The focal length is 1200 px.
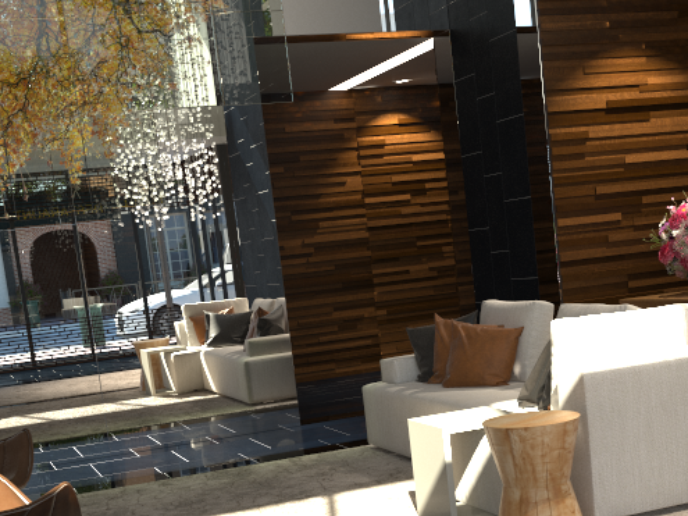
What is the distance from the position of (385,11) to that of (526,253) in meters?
2.13

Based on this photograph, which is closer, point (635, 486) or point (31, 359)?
point (635, 486)

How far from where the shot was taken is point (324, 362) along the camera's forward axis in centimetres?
1205

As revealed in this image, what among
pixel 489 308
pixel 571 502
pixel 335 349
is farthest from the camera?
pixel 335 349

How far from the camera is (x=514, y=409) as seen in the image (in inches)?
222

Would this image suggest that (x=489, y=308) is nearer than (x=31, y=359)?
Yes

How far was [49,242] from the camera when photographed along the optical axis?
837 centimetres

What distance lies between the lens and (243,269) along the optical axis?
8.81m

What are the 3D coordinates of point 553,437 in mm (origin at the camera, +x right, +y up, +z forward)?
(808, -686, 4538)

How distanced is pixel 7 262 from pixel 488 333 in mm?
3465

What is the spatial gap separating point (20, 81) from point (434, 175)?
18.9 ft

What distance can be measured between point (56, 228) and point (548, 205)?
3.34 metres

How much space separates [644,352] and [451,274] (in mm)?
7360

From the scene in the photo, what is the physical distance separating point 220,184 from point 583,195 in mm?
2561

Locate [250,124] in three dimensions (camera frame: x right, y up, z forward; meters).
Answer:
(-0.66, 0.93, 8.86)

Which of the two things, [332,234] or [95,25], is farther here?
[332,234]

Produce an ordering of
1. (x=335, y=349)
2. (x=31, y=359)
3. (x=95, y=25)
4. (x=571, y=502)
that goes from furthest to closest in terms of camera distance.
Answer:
(x=335, y=349) → (x=31, y=359) → (x=95, y=25) → (x=571, y=502)

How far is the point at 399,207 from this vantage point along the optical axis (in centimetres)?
1236

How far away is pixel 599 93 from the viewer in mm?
8229

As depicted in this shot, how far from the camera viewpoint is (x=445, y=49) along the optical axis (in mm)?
9488

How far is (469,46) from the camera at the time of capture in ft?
29.8

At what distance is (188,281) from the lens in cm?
867

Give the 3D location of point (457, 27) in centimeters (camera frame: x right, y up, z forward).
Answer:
(86, 168, 924)
